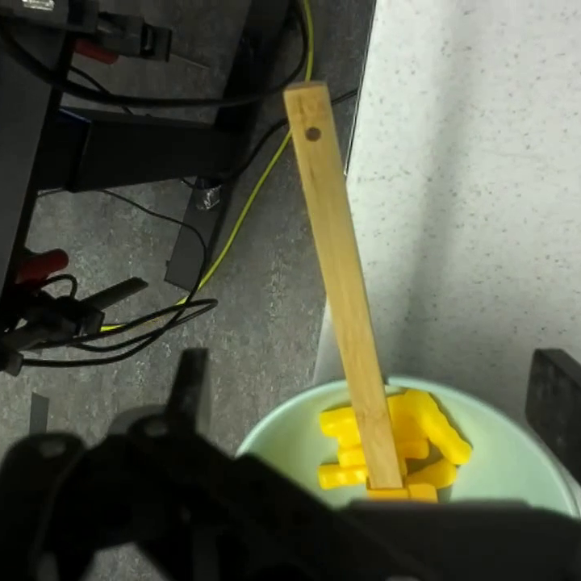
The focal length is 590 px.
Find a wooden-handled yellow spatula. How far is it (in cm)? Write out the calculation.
Position in the image: (347, 294)
Edge pixels: (325, 291), (364, 283)
Apparent size = sqrt((364 - 325)^2 + (291 - 283)^2) = 40 px
Physical size ≈ 1.6 cm
Distance = focal length * physical size / apparent size = 590 * 1.6 / 40 = 23.6 cm
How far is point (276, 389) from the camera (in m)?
1.27
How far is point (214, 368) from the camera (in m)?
1.29
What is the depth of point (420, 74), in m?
0.32
